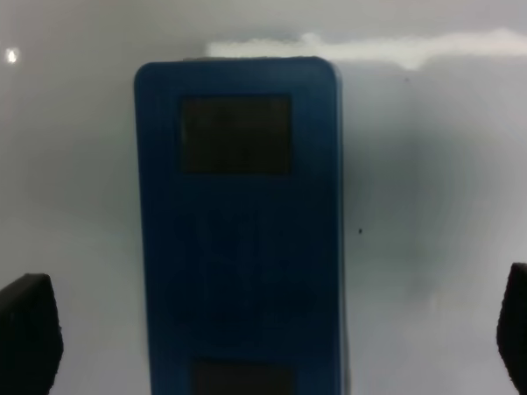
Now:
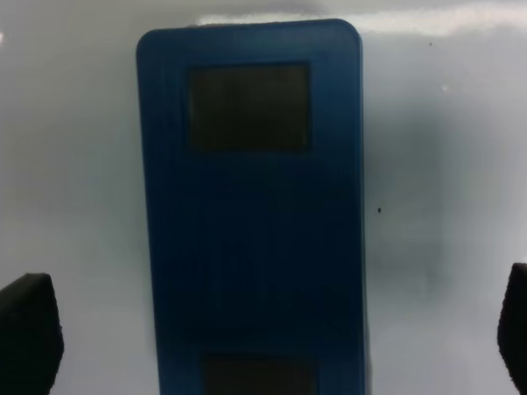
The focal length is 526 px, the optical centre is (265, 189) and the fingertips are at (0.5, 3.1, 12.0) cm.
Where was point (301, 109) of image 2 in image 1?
[283, 136]
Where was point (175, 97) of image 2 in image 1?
[167, 123]
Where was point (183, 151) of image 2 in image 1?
[174, 171]
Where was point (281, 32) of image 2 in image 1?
[266, 68]
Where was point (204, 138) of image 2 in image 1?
[193, 160]
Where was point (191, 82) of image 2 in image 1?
[182, 110]
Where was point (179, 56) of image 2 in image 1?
[173, 86]
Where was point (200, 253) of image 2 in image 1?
[187, 266]
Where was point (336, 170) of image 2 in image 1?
[313, 190]
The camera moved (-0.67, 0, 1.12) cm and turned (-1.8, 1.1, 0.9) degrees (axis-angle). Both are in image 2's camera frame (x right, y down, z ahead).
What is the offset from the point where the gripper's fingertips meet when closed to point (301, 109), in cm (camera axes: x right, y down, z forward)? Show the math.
Same point in image 1: (283, 136)
Lens distortion: small
Without the rotation = (283, 136) rotated by (1.8, -1.1, -0.9) degrees = (272, 119)
Shift in x = 272 - 301 = -29 px
Pixels from centre = 272 - 265 = 7 px
Depth = (focal length * move right - pixels from centre * move ahead) / shift = (526 * (-0.67) - 7 * 1.12) / (-29) = (-352.42 - 7.84) / (-29) = -360.26 / (-29) = 12.4 cm
Right of the camera = (x - centre x) * depth / focal length = (301 - 265) * 12.4 / 526 = 0.8 cm
Down from the camera = (y - centre y) * depth / focal length = (109 - 189) * 12.4 / 526 = -1.9 cm
From the fingertips = (right, down, depth) - fingertips = (0.8, -1.9, 12.4) - (0.5, 3.1, 12.0) = (0.3, -5.0, 0.4) cm
Would the fingertips close on that exact spot? no
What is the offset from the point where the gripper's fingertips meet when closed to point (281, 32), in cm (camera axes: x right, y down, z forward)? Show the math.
Same point in image 1: (266, 68)
Lens distortion: small
Without the rotation = (266, 68) rotated by (1.8, -1.1, -0.9) degrees = (254, 51)
Shift in x = 254 - 281 = -27 px
Pixels from centre = 254 - 265 = -11 px
Depth = (focal length * move right - pixels from centre * move ahead) / shift = (526 * (-0.67) - (-11) * 1.12) / (-27) = (-352.42 - (-12.32)) / (-27) = -340.1 / (-27) = 12.6 cm
Right of the camera = (x - centre x) * depth / focal length = (281 - 265) * 12.6 / 526 = 0.4 cm
Down from the camera = (y - centre y) * depth / focal length = (32 - 189) * 12.6 / 526 = -3.8 cm
From the fingertips = (right, down, depth) - fingertips = (0.4, -3.8, 12.6) - (0.5, 3.1, 12.0) = (-0.1, -6.9, 0.6) cm
Would the fingertips close on that exact spot? no
